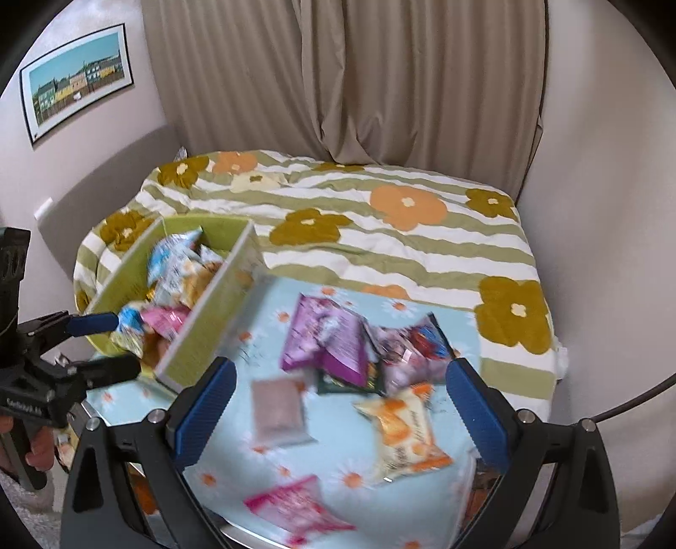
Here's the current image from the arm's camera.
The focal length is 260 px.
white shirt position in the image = White shirt not visible.
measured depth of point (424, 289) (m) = 0.67
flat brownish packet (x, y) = (279, 410)
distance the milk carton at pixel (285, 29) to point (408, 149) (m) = Not in view.
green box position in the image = (211, 338)
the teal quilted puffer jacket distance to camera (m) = Not in view.
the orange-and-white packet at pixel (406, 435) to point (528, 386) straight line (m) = 0.43
